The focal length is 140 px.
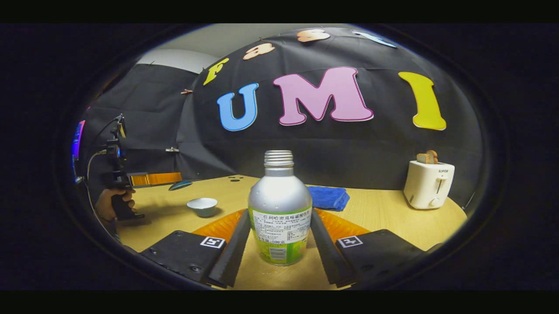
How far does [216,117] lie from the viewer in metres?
0.748

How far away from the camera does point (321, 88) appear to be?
0.427m

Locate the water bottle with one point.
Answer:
(280, 213)

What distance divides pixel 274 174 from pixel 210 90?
0.964 meters

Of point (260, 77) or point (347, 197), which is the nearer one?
point (347, 197)

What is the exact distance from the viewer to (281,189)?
117 mm

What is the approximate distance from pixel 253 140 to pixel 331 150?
0.349m

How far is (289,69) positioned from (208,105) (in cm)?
60.4

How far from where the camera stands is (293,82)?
18.80 inches

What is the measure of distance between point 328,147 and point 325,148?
0.045 feet

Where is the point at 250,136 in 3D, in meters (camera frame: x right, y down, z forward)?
(-0.144, -0.128, 0.640)

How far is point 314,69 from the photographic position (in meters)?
0.423

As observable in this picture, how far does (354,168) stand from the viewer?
0.432 metres

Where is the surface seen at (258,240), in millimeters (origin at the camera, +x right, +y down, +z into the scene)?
(-23, 96, 123)

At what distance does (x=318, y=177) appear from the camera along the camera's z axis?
1.669 ft

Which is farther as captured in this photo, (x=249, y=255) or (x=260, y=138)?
(x=260, y=138)

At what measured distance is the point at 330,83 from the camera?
0.404m

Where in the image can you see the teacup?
[202,206]

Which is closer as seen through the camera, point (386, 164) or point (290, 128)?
point (386, 164)
